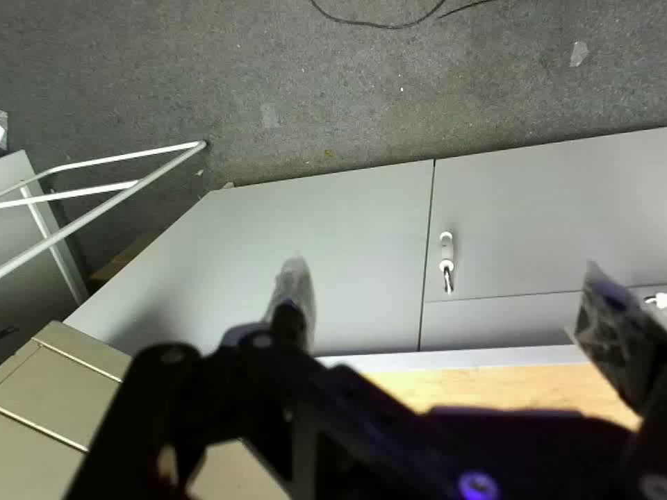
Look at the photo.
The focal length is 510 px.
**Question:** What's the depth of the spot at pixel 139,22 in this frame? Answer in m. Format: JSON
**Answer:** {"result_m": 1.242}

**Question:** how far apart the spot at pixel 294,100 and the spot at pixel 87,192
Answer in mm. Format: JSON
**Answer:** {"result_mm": 621}

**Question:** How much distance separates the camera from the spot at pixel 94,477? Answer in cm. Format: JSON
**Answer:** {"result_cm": 7.7}

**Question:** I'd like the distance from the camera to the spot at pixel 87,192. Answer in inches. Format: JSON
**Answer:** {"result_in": 54.2}

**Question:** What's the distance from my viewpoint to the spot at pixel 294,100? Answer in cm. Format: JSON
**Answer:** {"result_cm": 123.0}

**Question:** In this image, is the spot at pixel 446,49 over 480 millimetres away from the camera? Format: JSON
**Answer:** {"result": true}

